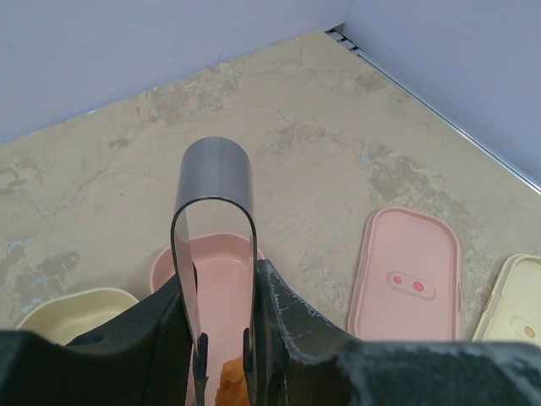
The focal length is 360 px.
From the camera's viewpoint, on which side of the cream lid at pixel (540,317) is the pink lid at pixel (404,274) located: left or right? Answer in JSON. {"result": "left"}
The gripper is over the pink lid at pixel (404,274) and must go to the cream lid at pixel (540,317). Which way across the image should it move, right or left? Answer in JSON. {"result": "right"}
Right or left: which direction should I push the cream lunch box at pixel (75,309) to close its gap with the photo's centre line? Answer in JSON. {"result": "right"}
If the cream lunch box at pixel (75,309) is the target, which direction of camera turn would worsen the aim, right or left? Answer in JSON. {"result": "right"}
